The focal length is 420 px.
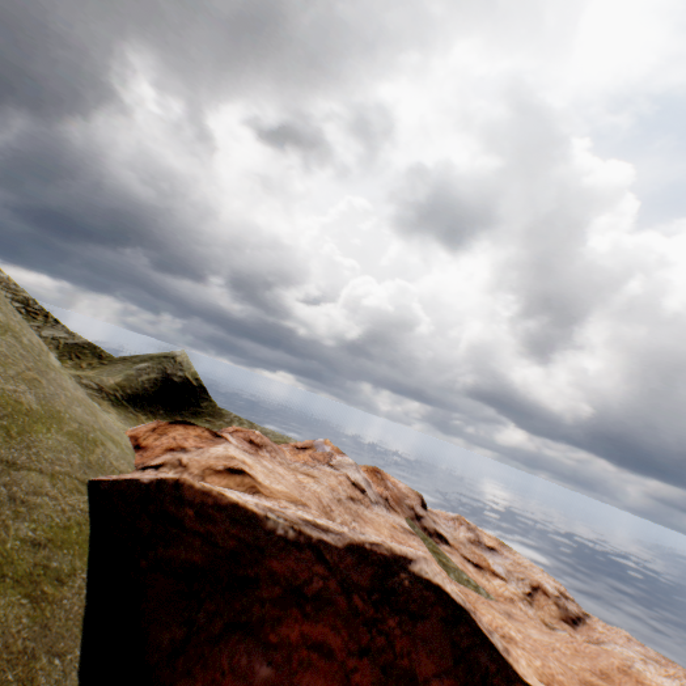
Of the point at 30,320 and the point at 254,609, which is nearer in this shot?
the point at 254,609

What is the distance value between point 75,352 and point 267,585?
100 ft

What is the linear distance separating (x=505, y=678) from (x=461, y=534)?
2286 centimetres

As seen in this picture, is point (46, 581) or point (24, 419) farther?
point (24, 419)

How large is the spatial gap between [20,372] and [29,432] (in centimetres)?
221

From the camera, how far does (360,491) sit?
74.8 feet

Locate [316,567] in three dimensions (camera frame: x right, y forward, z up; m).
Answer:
(-0.72, 12.19, -6.31)

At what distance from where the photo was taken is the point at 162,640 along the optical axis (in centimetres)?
1082

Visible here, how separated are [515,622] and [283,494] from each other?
1829cm

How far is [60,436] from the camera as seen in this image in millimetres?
12388

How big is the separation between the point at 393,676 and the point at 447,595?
95.0 inches

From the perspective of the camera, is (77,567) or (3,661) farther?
(77,567)

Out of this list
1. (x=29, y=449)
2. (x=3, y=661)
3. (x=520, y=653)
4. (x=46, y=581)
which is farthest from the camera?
(x=520, y=653)

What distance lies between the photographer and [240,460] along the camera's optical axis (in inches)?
625

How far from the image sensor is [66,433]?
41.6 ft

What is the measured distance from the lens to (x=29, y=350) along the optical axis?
13.8 meters

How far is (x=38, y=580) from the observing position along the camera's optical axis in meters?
9.42

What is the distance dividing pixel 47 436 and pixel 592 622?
39.0 metres

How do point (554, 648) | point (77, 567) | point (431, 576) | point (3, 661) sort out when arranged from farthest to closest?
1. point (554, 648)
2. point (431, 576)
3. point (77, 567)
4. point (3, 661)

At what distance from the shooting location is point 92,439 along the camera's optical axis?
13622 mm

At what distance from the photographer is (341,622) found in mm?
11746

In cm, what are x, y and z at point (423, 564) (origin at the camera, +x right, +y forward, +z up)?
(240, 1259, -650)

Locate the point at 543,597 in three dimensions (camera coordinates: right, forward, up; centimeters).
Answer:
(1484, 3137, -1867)
